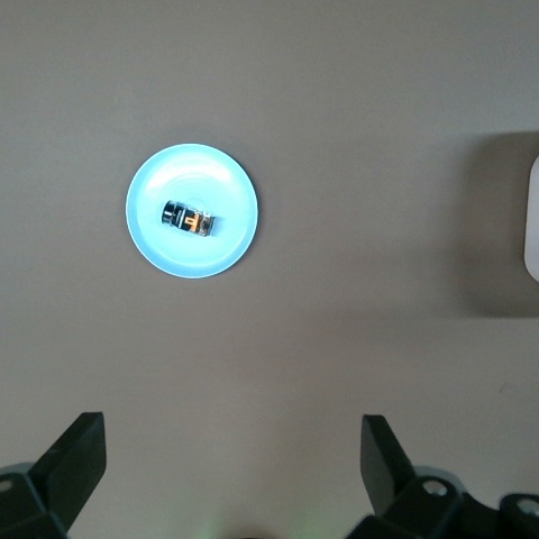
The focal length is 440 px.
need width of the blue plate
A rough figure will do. About 18 centimetres.
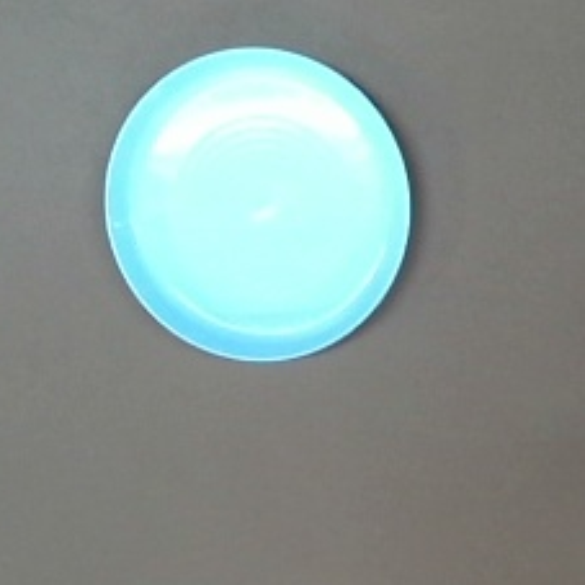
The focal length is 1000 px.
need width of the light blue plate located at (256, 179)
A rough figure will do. About 18 centimetres.
